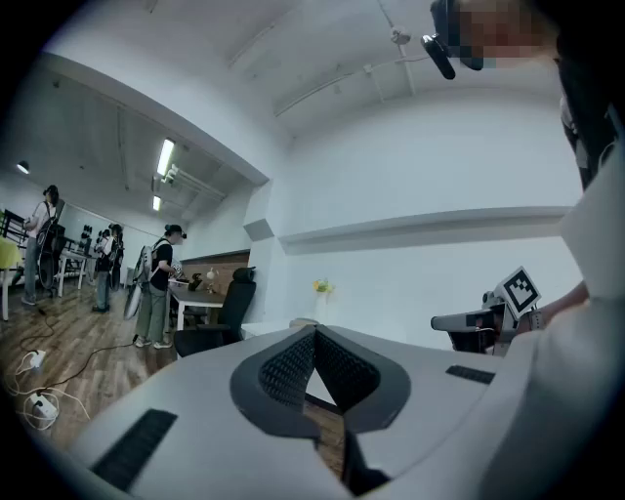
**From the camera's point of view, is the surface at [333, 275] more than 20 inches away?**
yes

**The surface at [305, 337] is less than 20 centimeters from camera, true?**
yes

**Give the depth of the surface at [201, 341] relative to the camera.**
approximately 83.0 centimeters

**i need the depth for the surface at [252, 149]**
approximately 135.5 centimeters

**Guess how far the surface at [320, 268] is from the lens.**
approximately 128.6 centimeters

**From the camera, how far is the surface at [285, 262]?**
approximately 153.1 centimeters

